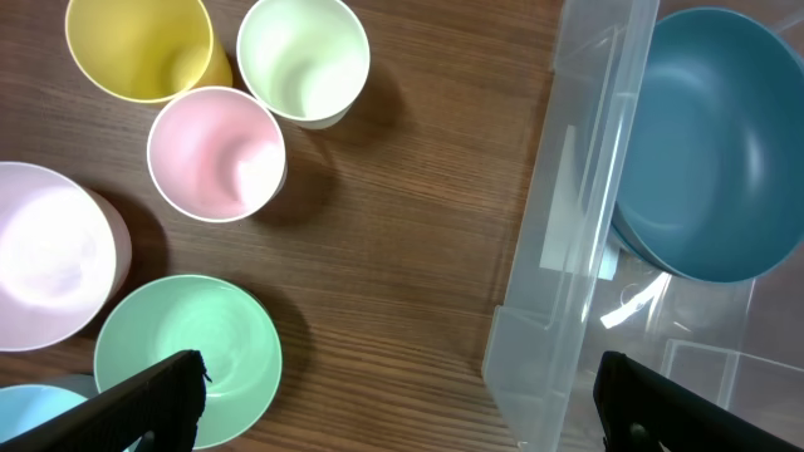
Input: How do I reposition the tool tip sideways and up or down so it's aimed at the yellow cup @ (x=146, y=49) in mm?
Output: Left 175mm / up 60mm.
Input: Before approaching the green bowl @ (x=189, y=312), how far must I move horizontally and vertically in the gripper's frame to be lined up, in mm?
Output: Left 163mm / down 123mm.
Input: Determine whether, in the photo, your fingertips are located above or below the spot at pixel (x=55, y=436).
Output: Above.
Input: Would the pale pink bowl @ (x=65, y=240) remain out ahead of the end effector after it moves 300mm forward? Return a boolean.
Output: False
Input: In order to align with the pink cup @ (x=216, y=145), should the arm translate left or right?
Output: Left.
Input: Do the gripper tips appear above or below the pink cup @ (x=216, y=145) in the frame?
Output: Below.
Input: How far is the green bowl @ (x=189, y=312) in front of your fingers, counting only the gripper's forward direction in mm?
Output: 179mm.
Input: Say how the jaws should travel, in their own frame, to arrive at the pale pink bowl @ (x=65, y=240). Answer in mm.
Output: Left 246mm / down 67mm / forward 190mm.
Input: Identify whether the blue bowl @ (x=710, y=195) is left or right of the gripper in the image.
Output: Right.
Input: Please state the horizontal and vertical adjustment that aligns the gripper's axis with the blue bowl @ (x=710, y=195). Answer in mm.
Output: Right 273mm / down 59mm.
